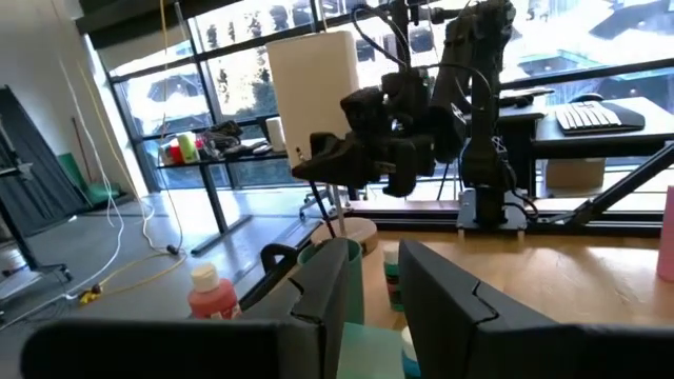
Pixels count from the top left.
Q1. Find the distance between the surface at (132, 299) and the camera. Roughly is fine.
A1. 92 in.

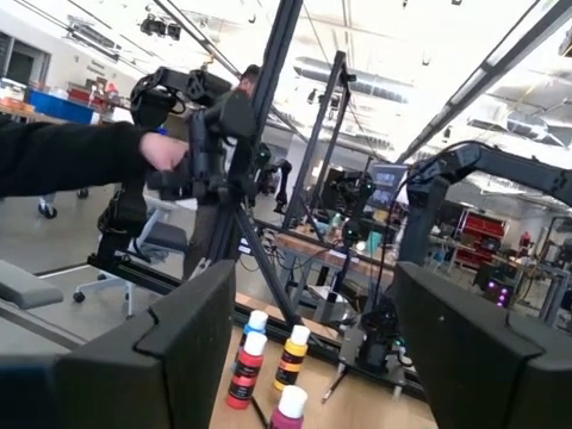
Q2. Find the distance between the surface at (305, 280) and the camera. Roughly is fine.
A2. 130 in.

